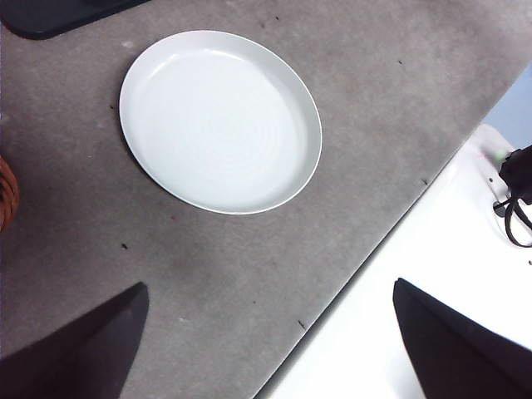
what depth is the wicker basket at (10, 191) at
(A) 0.75 m
(B) 0.22 m
(C) 0.41 m
B
What lateral offset do the fingertips have to make up to be aligned with the wicker basket at (10, 191)?
(A) 0.16 m right
(B) 0.16 m left
B
